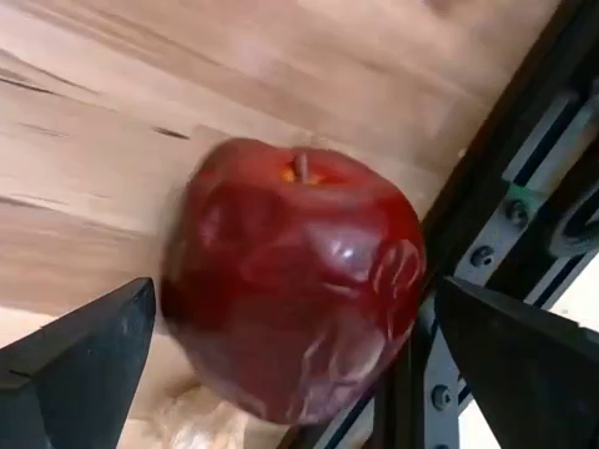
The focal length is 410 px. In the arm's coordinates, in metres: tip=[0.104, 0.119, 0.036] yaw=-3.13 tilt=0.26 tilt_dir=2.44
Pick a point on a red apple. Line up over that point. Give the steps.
Red apple: at (290, 277)
Going straight down, the gripper lands at: (307, 295)
Offset right in the picture ≈ -0.008 m
Offset up in the picture ≈ 0.013 m
Picture right, in the arm's axes = (cos(yaw), sin(yaw)) = (cos(-3.13), sin(-3.13)) = (-1.000, -0.012)
Picture up, in the arm's axes = (-sin(yaw), cos(yaw)) = (0.012, -1.000)
Move = offset right · picture right + offset up · picture up = -0.008 · (-1.000, -0.012) + 0.013 · (0.012, -1.000) = (0.008, -0.013) m
Target = tip + move = (0.104, 0.119) + (0.008, -0.013) = (0.112, 0.106) m
Distance to move = √(0.008² + (-0.013)²) = 0.015 m
Lined up before moving (within 0.02 m)? 0.015 < 0.02, so yes
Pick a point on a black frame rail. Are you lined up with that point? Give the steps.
Black frame rail: at (508, 187)
Going straight down, the gripper lands at: (307, 295)
Offset right in the picture ≈ 0.082 m
Offset up in the picture ≈ 0.010 m
Picture right, in the arm's axes = (cos(yaw), sin(yaw)) = (cos(-3.13), sin(-3.13)) = (-1.000, -0.012)
Picture up, in the arm's axes = (-sin(yaw), cos(yaw)) = (0.012, -1.000)
Move = offset right · picture right + offset up · picture up = 0.082 · (-1.000, -0.012) + 0.010 · (0.012, -1.000) = (-0.082, -0.011) m
Target = tip + move = (0.104, 0.119) + (-0.082, -0.011) = (0.022, 0.108) m
Distance to move = √((-0.082)² + (-0.011)²) = 0.083 m
Lined up (within 0.02 m)? 0.083 ≥ 0.02, so no
